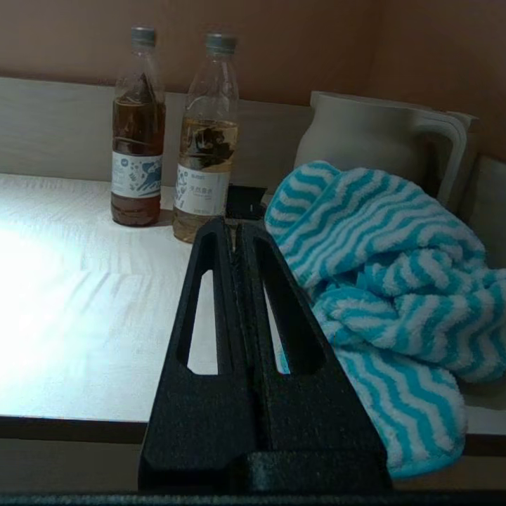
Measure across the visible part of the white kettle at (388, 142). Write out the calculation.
Real size ≈ 16.4 cm
Opposite edges: (312, 121), (470, 166)
Size in the image = sqrt((470 - 312)^2 + (166 - 121)^2) = 164 px
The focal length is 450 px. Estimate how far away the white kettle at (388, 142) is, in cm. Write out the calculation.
Depth = focal length * real size / size in the image = 450 * 16.4 / 164 = 45.0 cm
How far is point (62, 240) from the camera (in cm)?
53.0
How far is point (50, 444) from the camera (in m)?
0.289
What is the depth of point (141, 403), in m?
0.300
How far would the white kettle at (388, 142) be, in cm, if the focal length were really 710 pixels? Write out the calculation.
Depth = focal length * real size / size in the image = 710 * 16.4 / 164 = 71.0 cm
